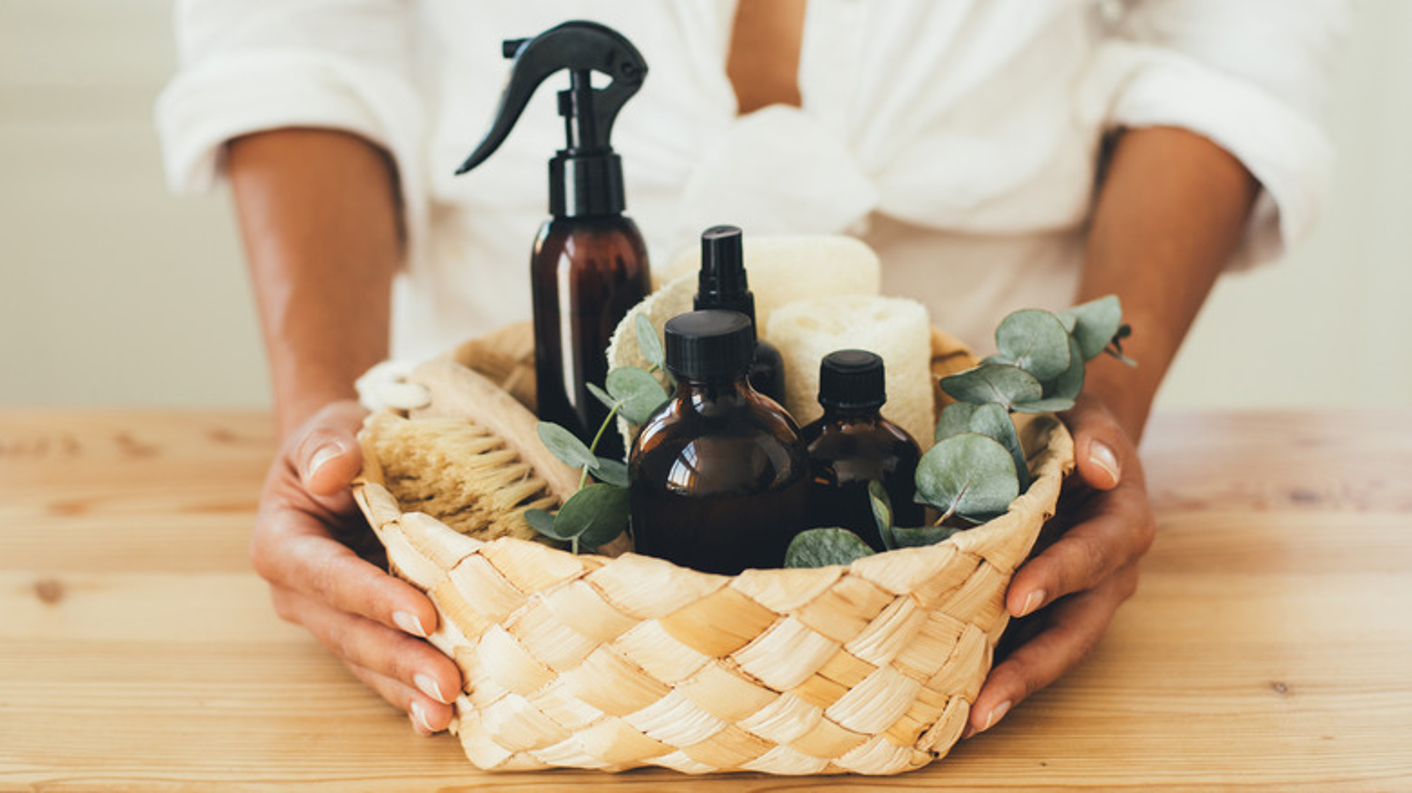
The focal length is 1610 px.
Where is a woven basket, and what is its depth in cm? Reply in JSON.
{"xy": [703, 629], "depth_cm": 52.1}
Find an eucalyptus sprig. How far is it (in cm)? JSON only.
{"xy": [985, 429], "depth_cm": 60.3}
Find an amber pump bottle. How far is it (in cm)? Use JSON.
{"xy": [580, 218], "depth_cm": 63.8}
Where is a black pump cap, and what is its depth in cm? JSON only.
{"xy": [578, 109], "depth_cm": 63.2}
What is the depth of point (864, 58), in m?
0.85
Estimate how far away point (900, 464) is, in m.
0.59
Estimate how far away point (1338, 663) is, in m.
0.65
